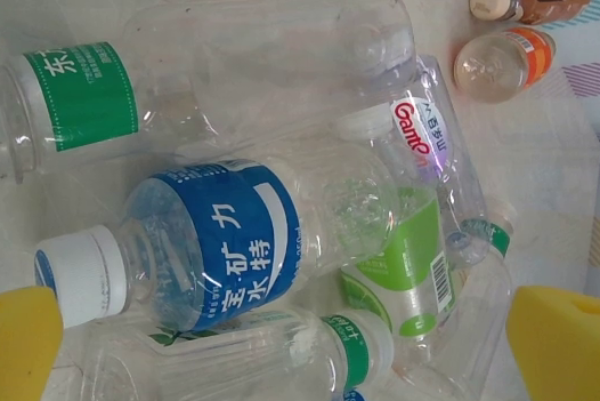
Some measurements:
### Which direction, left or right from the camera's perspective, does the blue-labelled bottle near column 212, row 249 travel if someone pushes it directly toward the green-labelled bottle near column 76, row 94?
left

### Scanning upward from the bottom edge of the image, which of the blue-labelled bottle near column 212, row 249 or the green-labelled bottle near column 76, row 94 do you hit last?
the green-labelled bottle

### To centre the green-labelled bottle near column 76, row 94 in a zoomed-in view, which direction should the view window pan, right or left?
left

